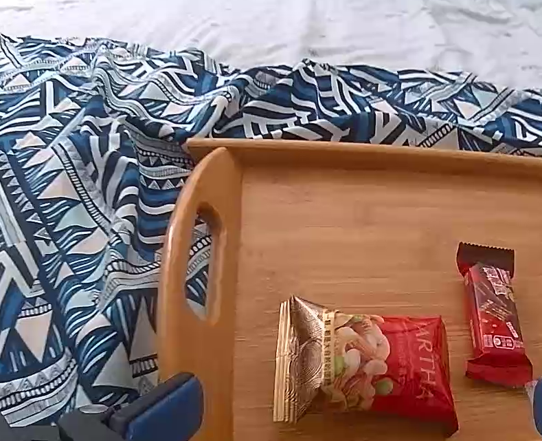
Question: Range to the red nut packet at x=369, y=367? Measure in meters. Don't guess: give none if it isn't shown.
Answer: 0.200 meters

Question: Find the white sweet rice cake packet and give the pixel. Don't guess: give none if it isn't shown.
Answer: none

Question: Give a pixel on the wooden tray, and its distance along the optical axis in meters. Don't guess: give none if it isn't shown.
Answer: x=376, y=191, 0.350 meters

Question: Any dark red bar in view?
Answer: Yep

